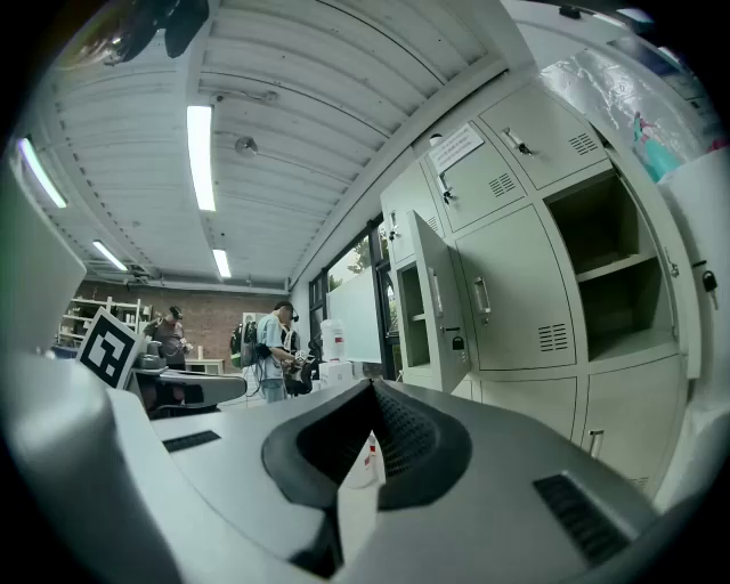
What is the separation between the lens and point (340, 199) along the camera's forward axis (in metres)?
2.288

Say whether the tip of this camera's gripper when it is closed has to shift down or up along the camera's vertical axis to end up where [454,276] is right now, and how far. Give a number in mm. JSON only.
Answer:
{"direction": "up", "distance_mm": 115}

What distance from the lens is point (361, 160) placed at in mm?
1715

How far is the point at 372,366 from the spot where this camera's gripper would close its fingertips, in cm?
249.7

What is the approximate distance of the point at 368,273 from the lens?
243.6 centimetres

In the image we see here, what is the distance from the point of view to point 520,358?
1.169 feet

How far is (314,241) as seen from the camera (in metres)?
3.188

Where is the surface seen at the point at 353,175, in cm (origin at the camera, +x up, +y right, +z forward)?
(150.8, -16.6, 191.1)

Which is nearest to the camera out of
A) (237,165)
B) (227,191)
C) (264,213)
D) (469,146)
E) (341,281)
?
(469,146)

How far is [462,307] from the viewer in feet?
1.708

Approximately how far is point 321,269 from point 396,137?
3.057 m

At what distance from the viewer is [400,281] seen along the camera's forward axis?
766mm

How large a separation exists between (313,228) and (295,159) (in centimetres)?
137.7

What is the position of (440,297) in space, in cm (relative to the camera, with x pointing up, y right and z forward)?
(-0.5, 18.3, 40.4)

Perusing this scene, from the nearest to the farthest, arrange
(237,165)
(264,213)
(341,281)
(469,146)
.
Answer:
(469,146)
(237,165)
(264,213)
(341,281)

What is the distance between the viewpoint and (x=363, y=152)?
1612 mm

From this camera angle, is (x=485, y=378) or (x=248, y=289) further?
(x=248, y=289)

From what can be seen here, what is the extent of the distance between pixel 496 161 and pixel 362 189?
5.898 feet

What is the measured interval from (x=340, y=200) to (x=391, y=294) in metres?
1.563

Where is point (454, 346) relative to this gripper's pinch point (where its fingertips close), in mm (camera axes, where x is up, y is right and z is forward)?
(-78, 232, 297)

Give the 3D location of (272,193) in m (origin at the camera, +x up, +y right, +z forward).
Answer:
(1.374, -1.272, 1.965)

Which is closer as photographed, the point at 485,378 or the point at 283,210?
the point at 485,378

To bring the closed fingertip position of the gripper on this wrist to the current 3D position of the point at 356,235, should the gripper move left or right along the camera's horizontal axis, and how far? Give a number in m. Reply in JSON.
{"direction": "left", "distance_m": 0.153}

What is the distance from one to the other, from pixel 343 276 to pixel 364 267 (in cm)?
67.5

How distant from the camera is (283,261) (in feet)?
12.722

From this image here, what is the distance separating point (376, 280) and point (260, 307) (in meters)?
4.084

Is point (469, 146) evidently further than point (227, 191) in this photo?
No
